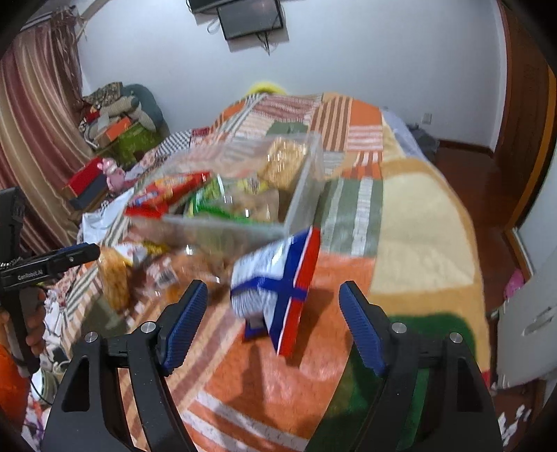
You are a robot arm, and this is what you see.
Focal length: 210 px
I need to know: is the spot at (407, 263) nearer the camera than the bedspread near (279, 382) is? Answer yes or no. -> No.
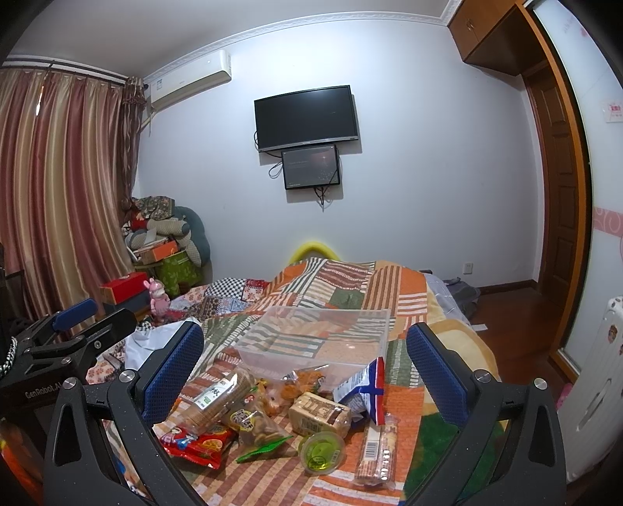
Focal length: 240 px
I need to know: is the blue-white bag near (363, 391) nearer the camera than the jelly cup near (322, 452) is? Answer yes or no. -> No.
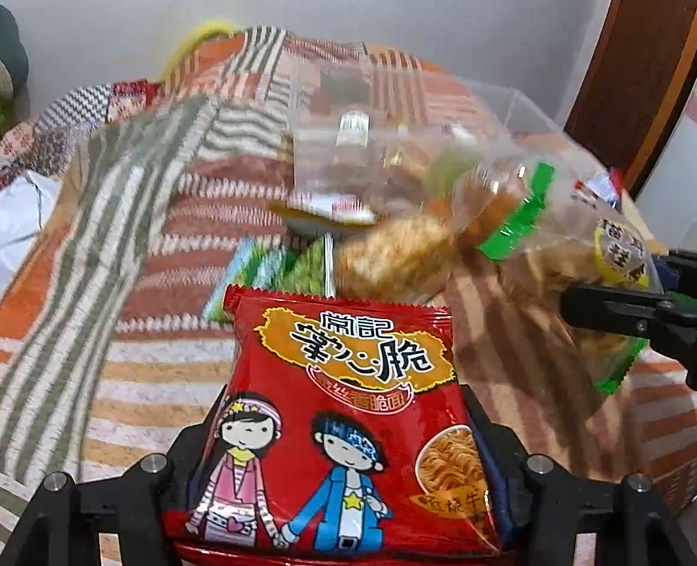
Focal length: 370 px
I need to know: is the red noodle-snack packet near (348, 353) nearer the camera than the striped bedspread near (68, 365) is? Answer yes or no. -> Yes.
